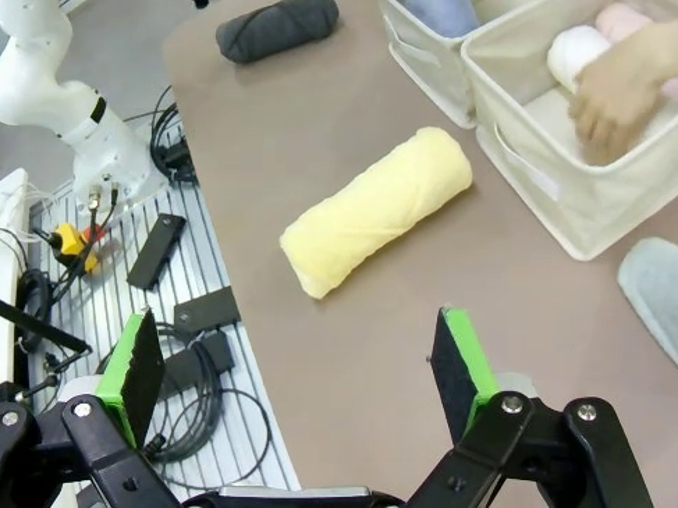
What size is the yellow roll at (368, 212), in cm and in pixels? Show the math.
True span ≈ 21.8 cm
Edge pixels: (294, 269), (458, 145)
Span in the image = √((458 − 294)² + (269 − 145)²) = 206 px
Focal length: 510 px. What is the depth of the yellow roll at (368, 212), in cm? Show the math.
Distance = focal length × true span / span in the image = 510 × 21.8 / 206 = 54.0 cm
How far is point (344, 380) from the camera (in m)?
0.492
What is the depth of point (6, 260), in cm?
95.8
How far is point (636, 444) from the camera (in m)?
0.330
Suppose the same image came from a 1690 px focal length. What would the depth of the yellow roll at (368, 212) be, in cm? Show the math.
Distance = focal length × true span / span in the image = 1690 × 21.8 / 206 = 178.8 cm
